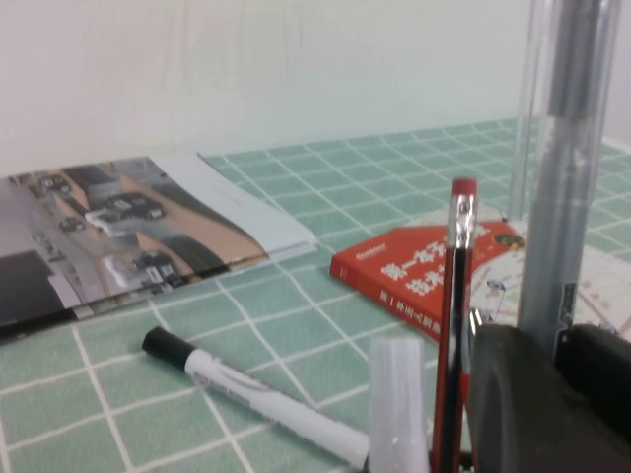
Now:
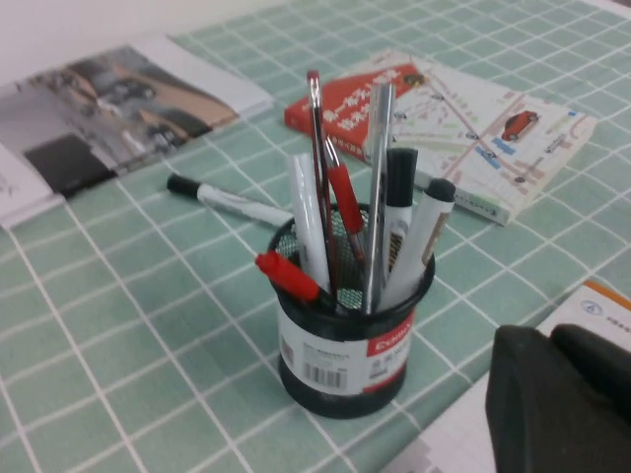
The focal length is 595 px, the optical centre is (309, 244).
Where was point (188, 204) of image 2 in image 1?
[169, 378]
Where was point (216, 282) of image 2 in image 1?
out of view
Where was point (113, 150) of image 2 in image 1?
[82, 281]
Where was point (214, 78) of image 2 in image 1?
[244, 206]
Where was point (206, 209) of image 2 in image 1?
[194, 390]
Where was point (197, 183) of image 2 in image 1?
[190, 347]
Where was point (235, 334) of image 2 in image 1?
out of view
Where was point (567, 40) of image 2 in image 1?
out of view
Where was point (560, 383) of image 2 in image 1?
on the gripper
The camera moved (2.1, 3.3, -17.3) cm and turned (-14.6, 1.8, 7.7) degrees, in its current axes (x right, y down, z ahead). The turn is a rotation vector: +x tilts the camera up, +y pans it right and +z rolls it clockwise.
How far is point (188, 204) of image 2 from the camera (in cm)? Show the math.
Same point in image 1: (169, 378)
Lens distortion: small
Without the rotation = (169, 378) rotated by (14.6, -1.8, -7.7) degrees = (162, 243)
Shift in y = 243 − 204 = 39 px
Pixels from centre = 243 − 244 = -1 px
Depth = (focal length × move down − pixels from centre × move ahead) / shift = (595 × 3.3 − (-1) × (-17.3)) / 39 = (1963.5 − 17.3) / 39 = 1946.2 / 39 = 49.9 cm
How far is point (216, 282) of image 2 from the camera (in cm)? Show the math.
Same point in image 1: out of view, so can't triangulate
Depth by eye ≈ 44.1 cm
